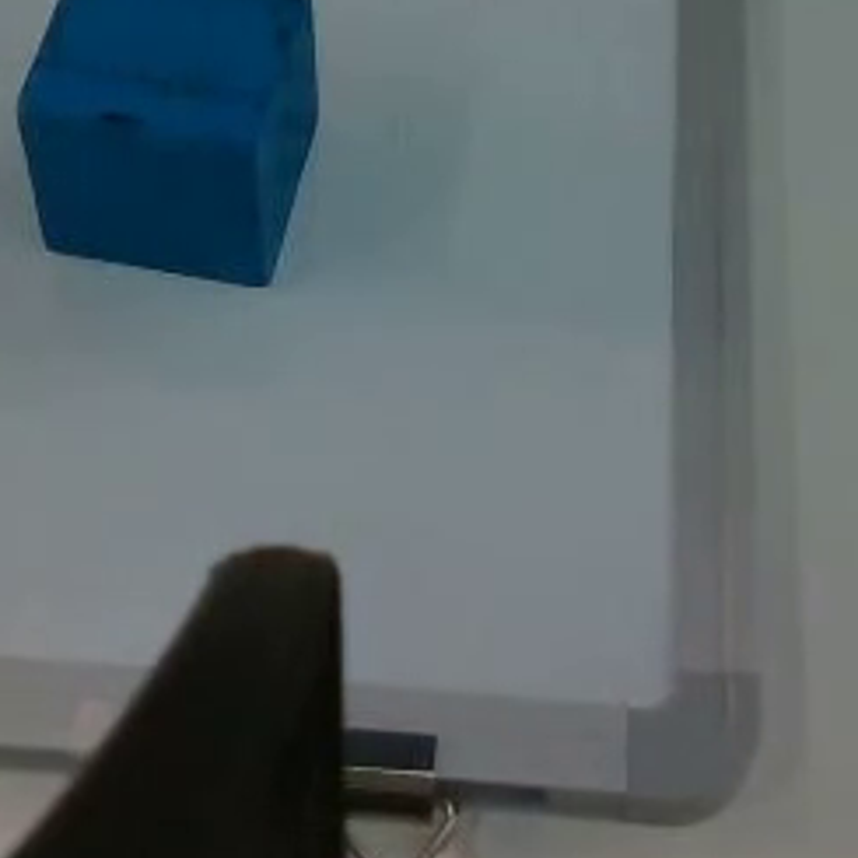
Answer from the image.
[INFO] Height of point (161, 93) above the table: 5.7 cm
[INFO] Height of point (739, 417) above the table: 0.0 cm
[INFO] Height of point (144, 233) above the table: 1.9 cm
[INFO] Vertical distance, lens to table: 38.0 cm
